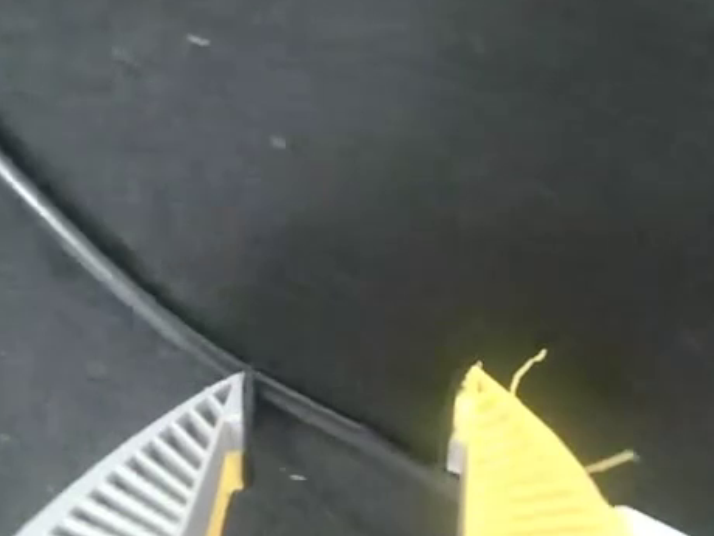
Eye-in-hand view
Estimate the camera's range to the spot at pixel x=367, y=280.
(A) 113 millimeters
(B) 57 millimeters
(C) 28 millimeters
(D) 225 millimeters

A

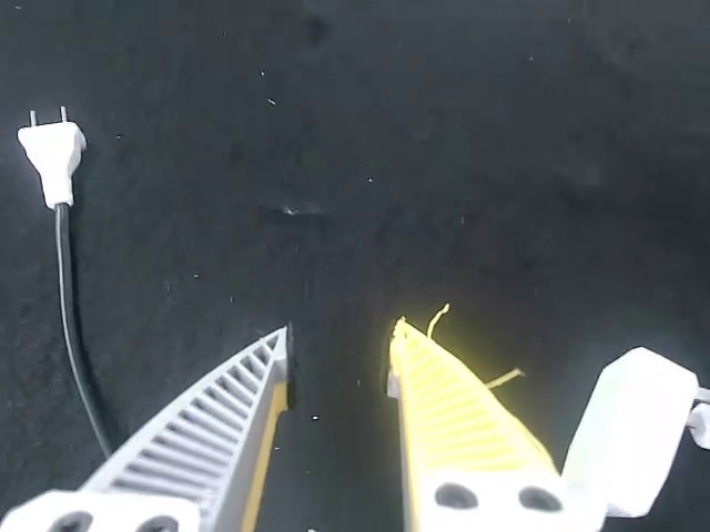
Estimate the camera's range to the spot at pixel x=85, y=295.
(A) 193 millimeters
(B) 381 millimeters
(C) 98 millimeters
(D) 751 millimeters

A

